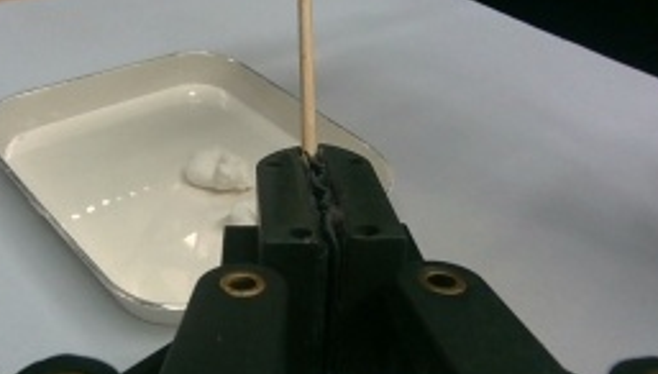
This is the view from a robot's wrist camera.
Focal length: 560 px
Could you estimate how much farther point (x=623, y=101) is from the camera than point (x=21, y=103)?
Approx. 7.9 in
So how much further back is point (x=6, y=83) than point (x=323, y=190), then?
Approx. 7.5 in
Is point (x=203, y=229) nearer the camera than point (x=546, y=185) is?
Yep
What distance separates point (x=416, y=75) from the camera?
Approx. 15.9 in
Let me check the distance from point (x=546, y=185) to point (x=6, y=83).
Approx. 12.0 in
what's the real distance point (x=623, y=101) to point (x=323, y=190)
Approx. 16.7 in
